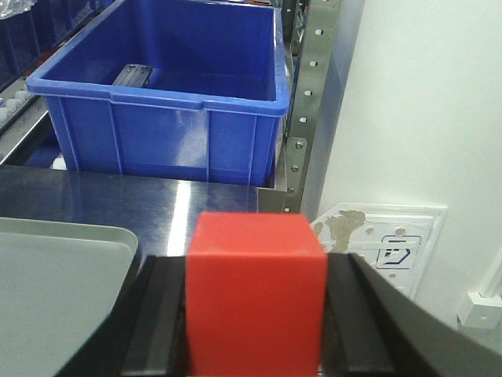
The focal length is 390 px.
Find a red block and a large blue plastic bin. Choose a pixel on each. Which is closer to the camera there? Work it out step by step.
Red block: at (256, 267), depth ~ 8.5 cm
Large blue plastic bin: at (202, 123), depth ~ 54.6 cm
Depths: 8.5 < 54.6
Answer: red block
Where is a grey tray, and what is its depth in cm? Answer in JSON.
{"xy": [63, 271], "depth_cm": 41.1}
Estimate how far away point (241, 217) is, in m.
0.10
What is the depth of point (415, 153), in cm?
83.2
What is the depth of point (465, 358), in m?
0.06
